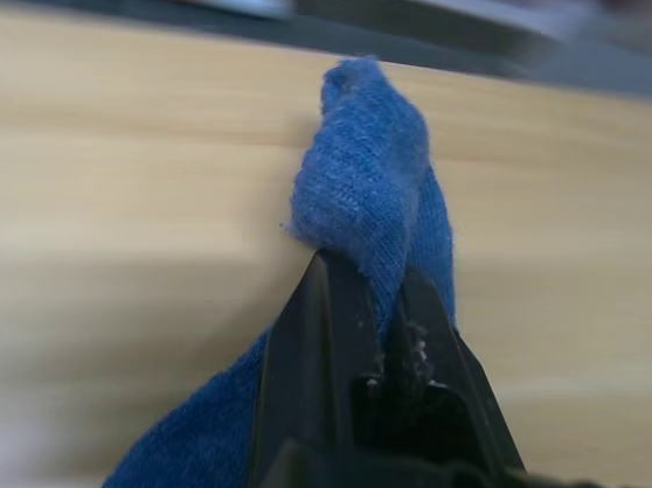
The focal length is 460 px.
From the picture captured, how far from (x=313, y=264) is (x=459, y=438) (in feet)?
0.114

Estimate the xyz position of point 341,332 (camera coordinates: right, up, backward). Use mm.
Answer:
(2, -13, -66)

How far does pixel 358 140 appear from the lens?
0.297 ft

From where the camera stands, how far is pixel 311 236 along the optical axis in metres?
0.087

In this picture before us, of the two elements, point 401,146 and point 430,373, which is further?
point 401,146

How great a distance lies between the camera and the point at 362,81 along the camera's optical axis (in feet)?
0.349

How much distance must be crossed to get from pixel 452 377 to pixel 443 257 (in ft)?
0.141

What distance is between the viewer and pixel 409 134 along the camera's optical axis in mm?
97

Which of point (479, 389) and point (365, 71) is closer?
point (479, 389)

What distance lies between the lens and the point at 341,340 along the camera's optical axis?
0.213 feet

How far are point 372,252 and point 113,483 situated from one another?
0.055 meters

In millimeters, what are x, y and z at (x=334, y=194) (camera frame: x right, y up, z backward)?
(2, 9, -83)

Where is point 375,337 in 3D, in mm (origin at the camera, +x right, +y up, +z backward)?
(7, -14, -66)

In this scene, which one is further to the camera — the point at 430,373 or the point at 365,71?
the point at 365,71

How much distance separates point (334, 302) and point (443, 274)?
1.54 inches

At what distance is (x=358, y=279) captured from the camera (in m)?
0.074

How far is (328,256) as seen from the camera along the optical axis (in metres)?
0.079

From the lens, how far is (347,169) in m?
0.086

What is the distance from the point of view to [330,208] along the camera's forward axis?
8.3 cm

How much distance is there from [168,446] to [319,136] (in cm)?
6.5
